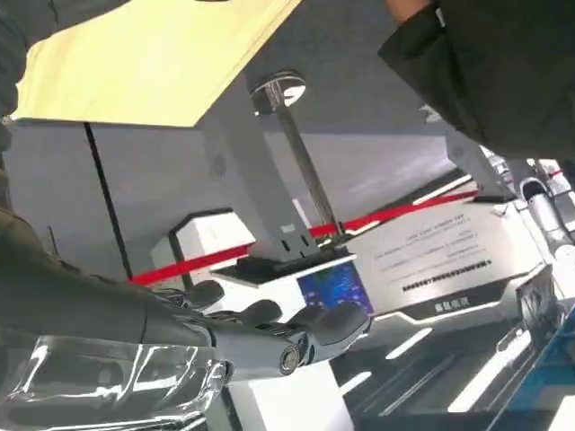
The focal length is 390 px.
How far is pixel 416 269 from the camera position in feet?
24.53

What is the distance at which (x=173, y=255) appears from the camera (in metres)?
3.96

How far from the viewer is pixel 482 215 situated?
691.1 centimetres

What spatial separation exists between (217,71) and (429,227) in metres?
7.29

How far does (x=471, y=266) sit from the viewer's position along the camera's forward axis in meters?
7.03

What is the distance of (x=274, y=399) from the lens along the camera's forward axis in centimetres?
338.6

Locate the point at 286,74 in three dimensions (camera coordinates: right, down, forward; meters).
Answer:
(-0.009, -0.730, 2.009)

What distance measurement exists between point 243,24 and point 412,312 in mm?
7774

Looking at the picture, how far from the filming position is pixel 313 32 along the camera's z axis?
181.7 centimetres

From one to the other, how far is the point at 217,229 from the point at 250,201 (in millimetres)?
2395

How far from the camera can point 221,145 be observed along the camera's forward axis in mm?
1536

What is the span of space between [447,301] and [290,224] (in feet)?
21.79

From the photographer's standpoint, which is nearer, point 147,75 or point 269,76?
point 147,75

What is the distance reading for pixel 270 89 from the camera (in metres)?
2.06

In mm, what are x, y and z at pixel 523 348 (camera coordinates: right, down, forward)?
(2539, 1443, 4265)

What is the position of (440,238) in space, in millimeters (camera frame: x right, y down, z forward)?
(2806, 425, 7263)

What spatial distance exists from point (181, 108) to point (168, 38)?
0.536 ft

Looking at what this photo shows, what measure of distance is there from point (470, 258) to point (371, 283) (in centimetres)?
187.9

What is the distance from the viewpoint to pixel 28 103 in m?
0.50

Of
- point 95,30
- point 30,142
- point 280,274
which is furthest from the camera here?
point 30,142

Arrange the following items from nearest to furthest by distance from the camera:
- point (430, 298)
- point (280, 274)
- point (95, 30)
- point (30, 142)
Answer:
1. point (95, 30)
2. point (280, 274)
3. point (30, 142)
4. point (430, 298)

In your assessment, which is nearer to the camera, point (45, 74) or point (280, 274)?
point (45, 74)
